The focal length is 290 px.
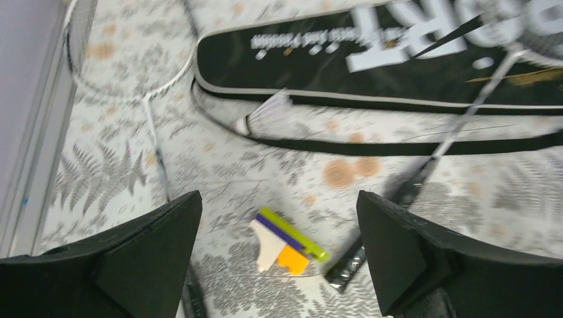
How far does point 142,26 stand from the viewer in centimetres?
43.8

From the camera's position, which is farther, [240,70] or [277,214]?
[240,70]

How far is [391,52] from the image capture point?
0.412 meters

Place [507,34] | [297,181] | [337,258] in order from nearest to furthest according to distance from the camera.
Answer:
1. [337,258]
2. [297,181]
3. [507,34]

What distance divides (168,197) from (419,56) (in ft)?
1.323

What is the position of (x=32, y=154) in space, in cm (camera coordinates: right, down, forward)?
(-35.0, -1.1, 39.5)

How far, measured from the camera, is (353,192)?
37.3 cm

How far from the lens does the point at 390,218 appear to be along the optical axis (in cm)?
10.3

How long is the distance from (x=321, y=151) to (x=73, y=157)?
0.338 meters

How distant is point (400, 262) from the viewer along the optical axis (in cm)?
9.5

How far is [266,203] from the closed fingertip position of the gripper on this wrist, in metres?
0.224

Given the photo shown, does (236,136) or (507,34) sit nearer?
(236,136)

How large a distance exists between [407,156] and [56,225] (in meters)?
0.470

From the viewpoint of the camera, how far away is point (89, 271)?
6.4cm

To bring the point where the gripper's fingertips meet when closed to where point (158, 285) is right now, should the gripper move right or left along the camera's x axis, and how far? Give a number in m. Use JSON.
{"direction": "left", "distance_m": 0.041}

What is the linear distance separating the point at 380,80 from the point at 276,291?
31.4cm

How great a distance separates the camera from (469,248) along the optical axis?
0.073 metres

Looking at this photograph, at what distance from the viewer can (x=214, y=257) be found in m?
0.353

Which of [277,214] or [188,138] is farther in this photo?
[188,138]

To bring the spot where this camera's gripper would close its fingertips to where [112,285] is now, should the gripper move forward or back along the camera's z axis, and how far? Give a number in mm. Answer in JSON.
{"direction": "back", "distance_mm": 77}

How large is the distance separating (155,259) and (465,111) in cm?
43.2

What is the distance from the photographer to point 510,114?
0.400 metres

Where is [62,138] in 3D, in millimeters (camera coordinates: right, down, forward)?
(-309, -33, 395)

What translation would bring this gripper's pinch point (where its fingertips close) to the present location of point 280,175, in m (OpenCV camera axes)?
(-0.001, -0.001, 0.230)

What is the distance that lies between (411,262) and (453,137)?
368mm

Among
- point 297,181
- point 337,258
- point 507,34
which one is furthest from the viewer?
point 507,34

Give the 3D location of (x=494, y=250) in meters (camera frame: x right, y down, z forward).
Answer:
(0.056, 0.023, 0.074)
